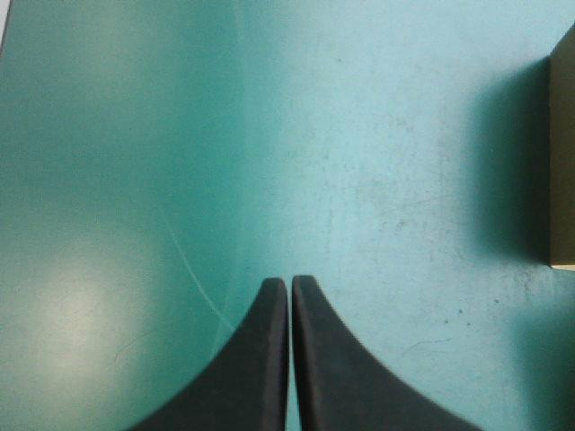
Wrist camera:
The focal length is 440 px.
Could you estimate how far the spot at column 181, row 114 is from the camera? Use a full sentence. The camera is separated from the spot at column 181, row 114 by 35.9cm.
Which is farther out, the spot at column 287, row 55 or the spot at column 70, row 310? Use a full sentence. Comparing how far the spot at column 287, row 55 and the spot at column 70, row 310 are from the camera, the farther is the spot at column 287, row 55.
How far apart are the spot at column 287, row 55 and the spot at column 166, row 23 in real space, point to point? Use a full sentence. The straight-line distance between the spot at column 287, row 55 and the spot at column 166, row 23 is 10.3cm.
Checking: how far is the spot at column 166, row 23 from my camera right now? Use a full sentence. The spot at column 166, row 23 lies at roughly 37.0cm from the camera.
